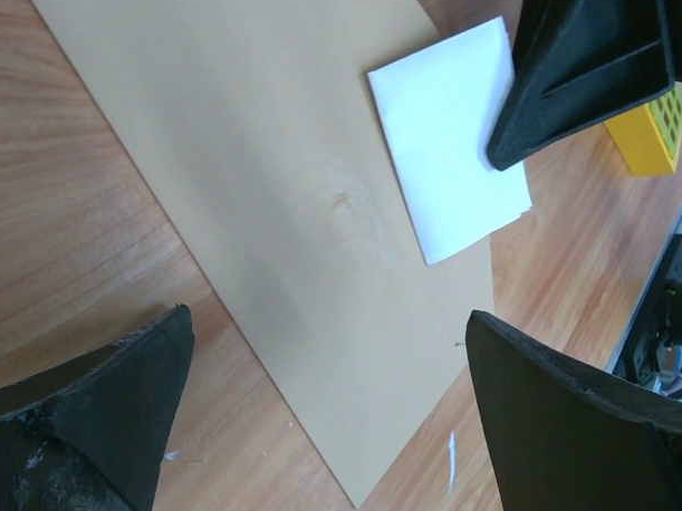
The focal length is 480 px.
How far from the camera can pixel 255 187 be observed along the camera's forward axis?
171 millimetres

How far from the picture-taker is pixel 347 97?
20.0 centimetres

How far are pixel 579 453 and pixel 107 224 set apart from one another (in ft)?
0.427

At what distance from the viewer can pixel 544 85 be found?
213mm

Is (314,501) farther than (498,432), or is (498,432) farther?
(314,501)

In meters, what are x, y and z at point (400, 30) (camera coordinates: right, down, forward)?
(0.027, -0.102, 0.221)

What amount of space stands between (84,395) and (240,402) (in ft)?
0.303

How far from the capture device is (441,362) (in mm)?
247

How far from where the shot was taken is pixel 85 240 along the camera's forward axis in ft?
0.442

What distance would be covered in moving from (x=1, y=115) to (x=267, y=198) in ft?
0.268

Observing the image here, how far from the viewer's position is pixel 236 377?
0.168 meters

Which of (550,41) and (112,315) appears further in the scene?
(550,41)

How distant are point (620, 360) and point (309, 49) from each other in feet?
1.296

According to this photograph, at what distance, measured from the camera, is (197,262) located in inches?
6.20

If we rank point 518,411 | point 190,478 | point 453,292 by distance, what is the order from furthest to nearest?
point 453,292, point 190,478, point 518,411

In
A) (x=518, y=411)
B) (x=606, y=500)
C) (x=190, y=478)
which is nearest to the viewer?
(x=606, y=500)

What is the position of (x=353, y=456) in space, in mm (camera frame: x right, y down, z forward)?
(5, 87, 207)

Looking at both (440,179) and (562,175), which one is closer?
(440,179)

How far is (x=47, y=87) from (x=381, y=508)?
0.210 metres

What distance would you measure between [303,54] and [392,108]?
0.154ft

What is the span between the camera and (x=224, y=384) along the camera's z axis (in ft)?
0.542

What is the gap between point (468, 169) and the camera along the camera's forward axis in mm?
230

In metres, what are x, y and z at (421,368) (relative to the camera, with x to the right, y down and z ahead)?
(0.039, 0.056, 0.237)
